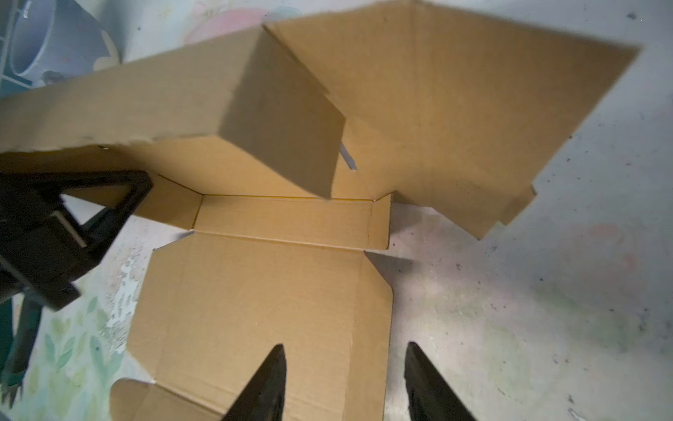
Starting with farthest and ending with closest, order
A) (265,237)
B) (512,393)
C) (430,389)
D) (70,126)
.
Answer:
(265,237)
(512,393)
(70,126)
(430,389)

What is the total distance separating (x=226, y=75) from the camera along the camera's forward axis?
0.07m

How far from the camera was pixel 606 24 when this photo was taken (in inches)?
6.06

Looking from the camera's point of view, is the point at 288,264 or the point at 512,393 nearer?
the point at 512,393

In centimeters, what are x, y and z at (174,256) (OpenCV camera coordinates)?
(-19.0, 3.9, 26.7)

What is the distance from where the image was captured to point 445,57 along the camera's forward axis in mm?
57

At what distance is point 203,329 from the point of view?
0.23 meters

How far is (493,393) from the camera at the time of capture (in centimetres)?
15.4

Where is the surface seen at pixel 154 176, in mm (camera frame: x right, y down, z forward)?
(-177, -39, 223)

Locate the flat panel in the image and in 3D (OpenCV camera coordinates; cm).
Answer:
(255, 309), at (-8.0, 7.7, 21.7)

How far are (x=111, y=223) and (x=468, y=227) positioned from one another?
270mm

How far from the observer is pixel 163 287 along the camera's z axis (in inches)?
10.32

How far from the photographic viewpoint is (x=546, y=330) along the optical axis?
148mm

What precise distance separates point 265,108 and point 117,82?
0.231 feet

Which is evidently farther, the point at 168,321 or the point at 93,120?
the point at 168,321

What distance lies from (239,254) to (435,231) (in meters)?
0.18

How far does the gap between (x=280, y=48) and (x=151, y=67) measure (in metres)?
0.05

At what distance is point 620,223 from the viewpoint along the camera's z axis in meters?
0.14
